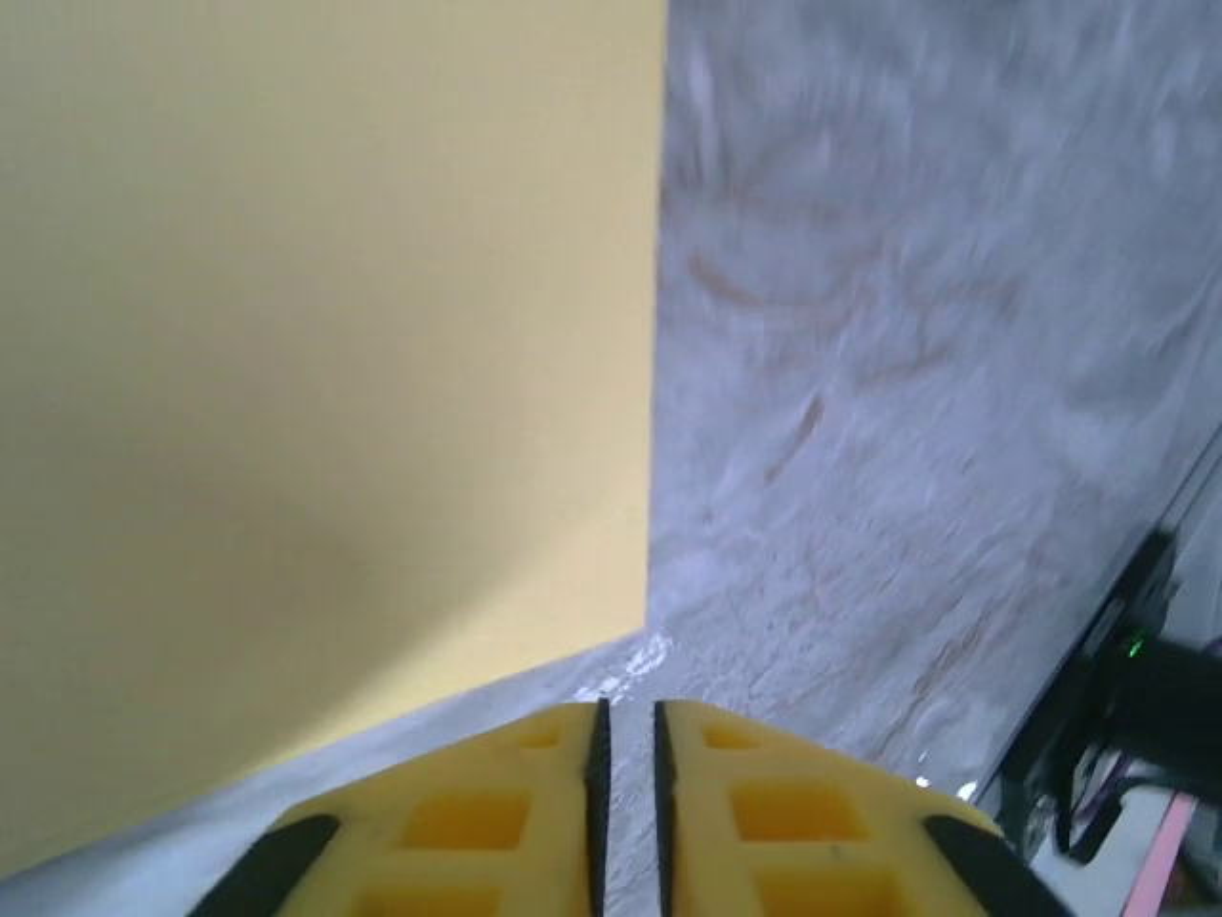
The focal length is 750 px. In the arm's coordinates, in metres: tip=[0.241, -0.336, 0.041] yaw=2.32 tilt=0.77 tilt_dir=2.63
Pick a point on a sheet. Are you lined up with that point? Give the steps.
Sheet: at (327, 383)
Where the gripper would land if lowered straight down: (495, 653)
Offset right in the image ≈ -0.022 m
Offset up in the image ≈ 0.044 m
Image right, in the arm's axes = (cos(yaw), sin(yaw)) = (cos(2.32), sin(2.32)) = (-0.681, 0.732)
Image up, in the arm's axes = (-sin(yaw), cos(yaw)) = (-0.732, -0.681)
Move = offset right * image right + offset up * image up = -0.022 * (-0.681, 0.732) + 0.044 * (-0.732, -0.681) = (-0.017, -0.046) m
New position = tip + move = (0.241, -0.336) + (-0.017, -0.046) = (0.224, -0.382) m
Length of the move = sqrt((-0.017)^2 + (-0.046)^2) = 0.049 m
Lined up (within 0.02 m)? 0.049 >= 0.02, so no
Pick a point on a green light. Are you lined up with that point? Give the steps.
Green light: at (1135, 648)
Where the gripper would land if lowered straight down: (495, 653)
Offset right in the image ≈ 0.342 m
Offset up in the image ≈ -0.115 m
Image right, in the arm's axes = (cos(yaw), sin(yaw)) = (cos(2.32), sin(2.32)) = (-0.681, 0.732)
Image up, in the arm's axes = (-sin(yaw), cos(yaw)) = (-0.732, -0.681)
Move = offset right * image right + offset up * image up = 0.342 * (-0.681, 0.732) + (-0.115) * (-0.732, -0.681) = (-0.149, 0.329) m
New position = tip + move = (0.241, -0.336) + (-0.149, 0.329) = (0.092, -0.007) m
Length of the move = sqrt((-0.149)^2 + 0.329^2) = 0.361 m
Lined up (within 0.02 m)? 0.361 >= 0.02, so no
